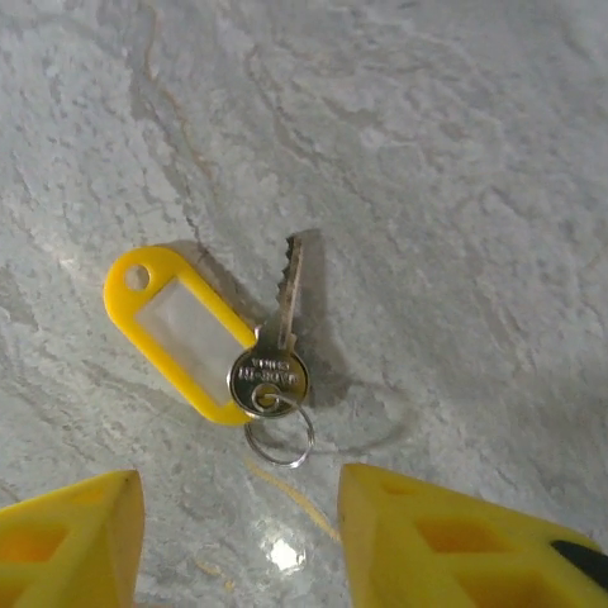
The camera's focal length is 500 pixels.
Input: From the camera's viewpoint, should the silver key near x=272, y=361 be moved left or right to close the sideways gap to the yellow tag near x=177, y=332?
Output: Left
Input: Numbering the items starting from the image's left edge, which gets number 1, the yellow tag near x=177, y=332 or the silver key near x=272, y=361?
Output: The yellow tag
